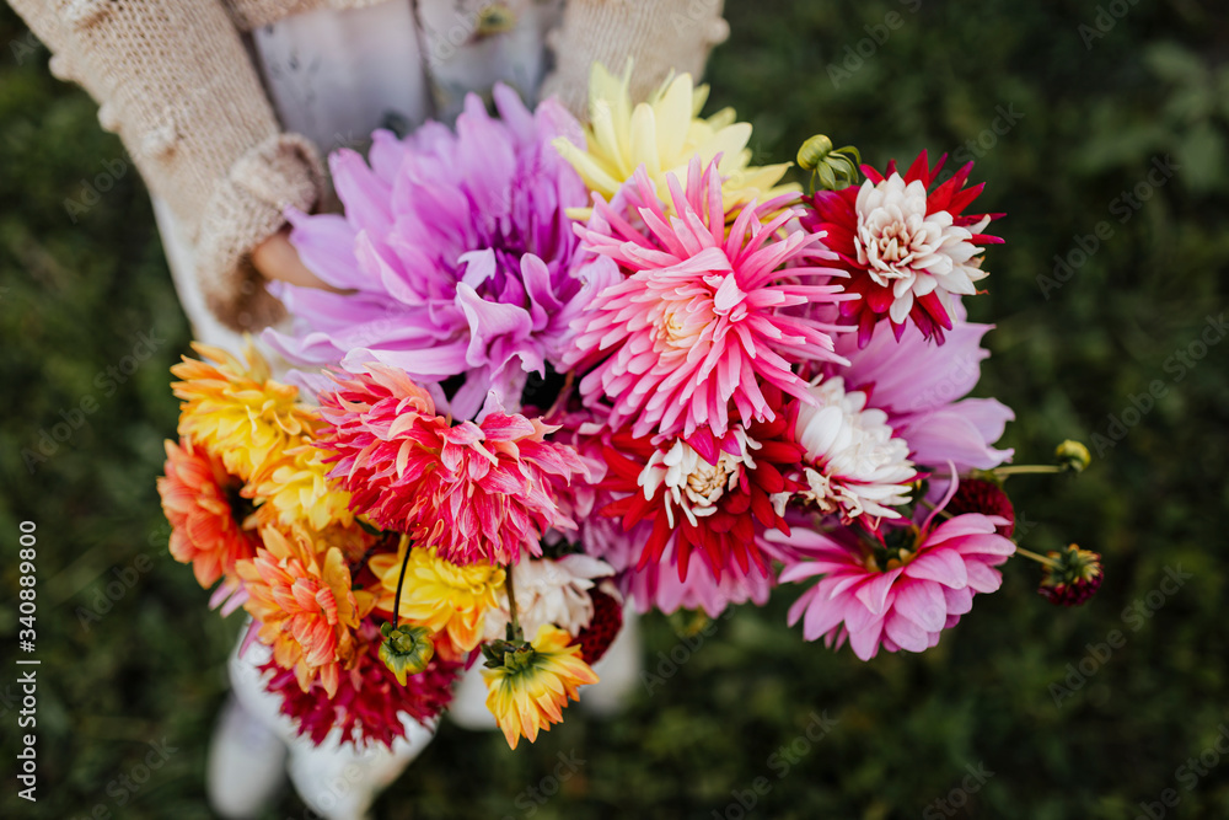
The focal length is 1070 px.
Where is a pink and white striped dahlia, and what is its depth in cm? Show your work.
Location: (698, 307)
Edge pixels: (615, 428), (784, 197)
Size in the image = √((784 − 615)² + (428 − 197)²) = 286 px
Real size ≈ 10.9 cm
Distance = focal length × real size ÷ size in the image = 1070 × 10.9 ÷ 286 = 40.8 cm
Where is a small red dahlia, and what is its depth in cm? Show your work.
Location: (708, 491)
Edge pixels: (602, 513), (801, 459)
Size in the image = √((801 − 602)² + (513 − 459)²) = 206 px
Real size ≈ 8.2 cm
Distance = focal length × real size ÷ size in the image = 1070 × 8.2 ÷ 206 = 42.6 cm
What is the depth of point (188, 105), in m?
0.525
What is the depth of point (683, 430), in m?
0.414
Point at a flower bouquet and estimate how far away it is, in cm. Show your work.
Location: (601, 413)
Edge pixels: (159, 487), (985, 332)
Size in the image = √((985 − 159)² + (487 − 332)²) = 840 px
Real size ≈ 34.8 cm
Distance = focal length × real size ÷ size in the image = 1070 × 34.8 ÷ 840 = 44.3 cm
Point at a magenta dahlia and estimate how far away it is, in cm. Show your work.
Location: (447, 256)
Edge pixels: (305, 376), (583, 143)
Size in the image = √((583 − 305)² + (376 − 143)²) = 363 px
Real size ≈ 15.7 cm
Distance = focal length × real size ÷ size in the image = 1070 × 15.7 ÷ 363 = 46.3 cm
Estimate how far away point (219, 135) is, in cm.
53.8
